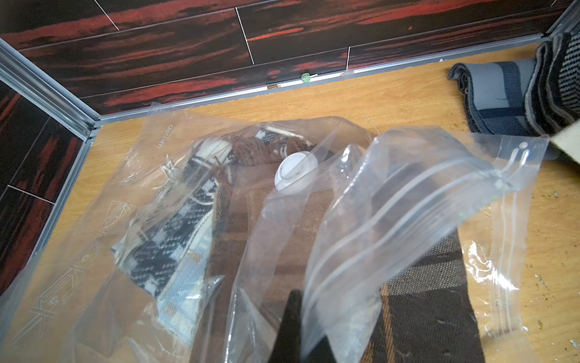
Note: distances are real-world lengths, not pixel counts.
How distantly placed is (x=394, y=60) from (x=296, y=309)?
0.58 m

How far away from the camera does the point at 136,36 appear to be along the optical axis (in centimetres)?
38.0

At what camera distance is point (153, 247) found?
0.850 feet

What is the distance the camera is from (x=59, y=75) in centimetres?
42.0

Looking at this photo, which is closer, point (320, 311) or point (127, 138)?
point (320, 311)

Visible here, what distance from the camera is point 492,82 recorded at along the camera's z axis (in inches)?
14.27

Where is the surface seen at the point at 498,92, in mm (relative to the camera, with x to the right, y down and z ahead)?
(365, -150, 361)

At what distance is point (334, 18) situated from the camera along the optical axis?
40.2 cm

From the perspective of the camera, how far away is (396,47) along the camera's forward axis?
18.52 inches

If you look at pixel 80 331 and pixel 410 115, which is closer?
pixel 80 331

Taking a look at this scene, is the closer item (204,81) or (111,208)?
(111,208)

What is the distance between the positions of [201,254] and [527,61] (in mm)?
609

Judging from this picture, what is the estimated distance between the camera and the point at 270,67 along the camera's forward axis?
0.47 m

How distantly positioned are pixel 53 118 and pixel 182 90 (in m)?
0.28

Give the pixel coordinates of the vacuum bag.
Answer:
[423, 194]

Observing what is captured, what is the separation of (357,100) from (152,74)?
1.477 ft

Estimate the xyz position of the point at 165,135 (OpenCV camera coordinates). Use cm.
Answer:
(-27.5, -9.4, 43.5)

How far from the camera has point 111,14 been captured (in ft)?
1.14
